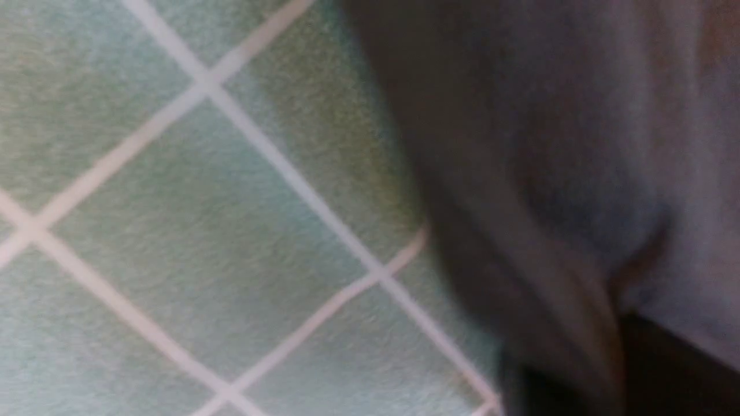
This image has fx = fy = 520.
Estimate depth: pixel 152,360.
10.8 centimeters or so.
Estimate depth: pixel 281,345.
11.4 centimeters or so.
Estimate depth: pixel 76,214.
9.7 centimeters or so.
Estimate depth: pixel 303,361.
11.6 centimeters or so.
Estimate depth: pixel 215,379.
11.2 centimeters or so.
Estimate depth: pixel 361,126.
10.4 centimeters or so.
